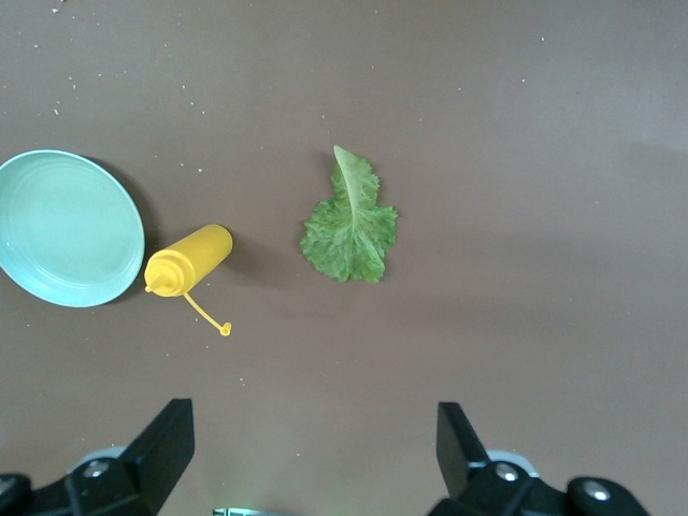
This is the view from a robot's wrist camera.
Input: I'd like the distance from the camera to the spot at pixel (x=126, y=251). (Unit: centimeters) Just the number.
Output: 53.0
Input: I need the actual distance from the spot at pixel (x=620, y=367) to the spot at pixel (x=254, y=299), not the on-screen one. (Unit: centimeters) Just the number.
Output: 51.9
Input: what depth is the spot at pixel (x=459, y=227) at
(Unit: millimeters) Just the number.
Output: 523
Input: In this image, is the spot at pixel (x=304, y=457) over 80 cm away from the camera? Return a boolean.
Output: False
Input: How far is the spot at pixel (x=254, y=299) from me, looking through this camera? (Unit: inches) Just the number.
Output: 22.0
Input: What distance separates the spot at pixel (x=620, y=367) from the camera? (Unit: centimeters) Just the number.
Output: 57.9
